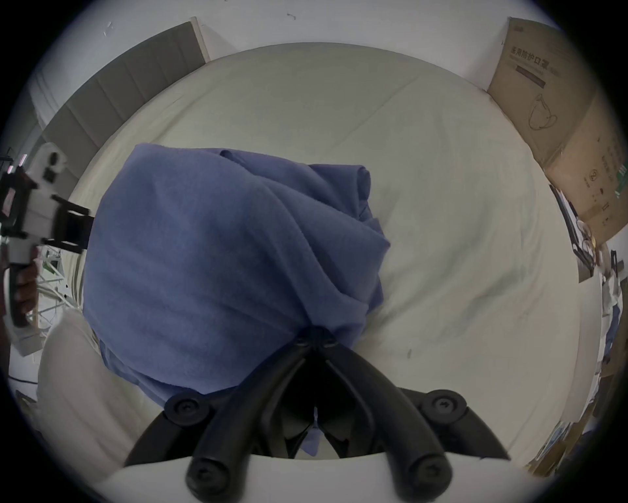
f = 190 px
Q: How far from the camera would you say the spot at pixel (436, 107) is? In centimetres, please. Digits only.
A: 19.2
Q: Range to the spot at pixel (446, 123)? In centimetres, please. Digits only.
A: 17.4
Q: Report the point-to-point distance between the spot at pixel (435, 383) and the spot at pixel (430, 305). In centimetres, please. Digits only.
A: 5.5
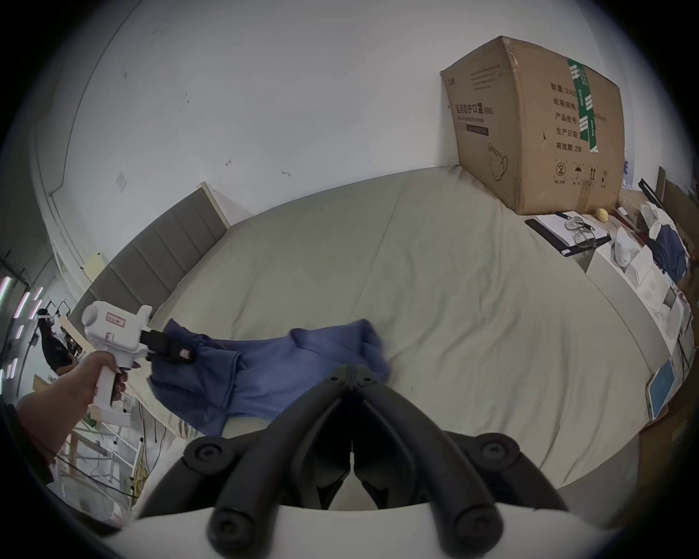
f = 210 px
Q: How far from the camera would you say the spot at pixel (461, 177) is? In centimetres, please. Digits only.
A: 71.2
Q: Range to the spot at pixel (232, 417)? In centimetres, please. Digits only.
A: 26.8
Q: Report the point-to-point distance between the spot at pixel (363, 199) and the spot at pixel (500, 225). In centimetres, please. Digits only.
A: 51.3
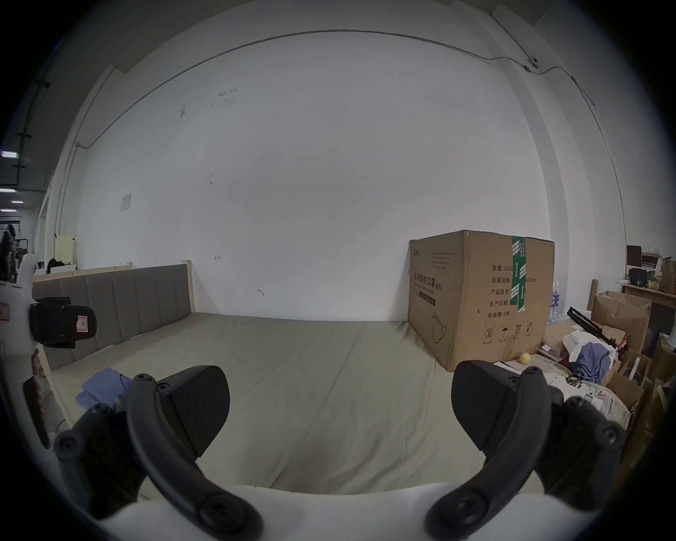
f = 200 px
Q: How far from the camera would you say the spot at pixel (205, 225) is? In centimetres, please. Digits only.
A: 118.9
Q: Range to the spot at pixel (185, 131)? In centimetres, please. Digits only.
A: 112.5
Q: Report the point-to-point distance between the spot at pixel (295, 254) and the spot at pixel (256, 269). In centimetres, please. Digits only.
A: 27.6
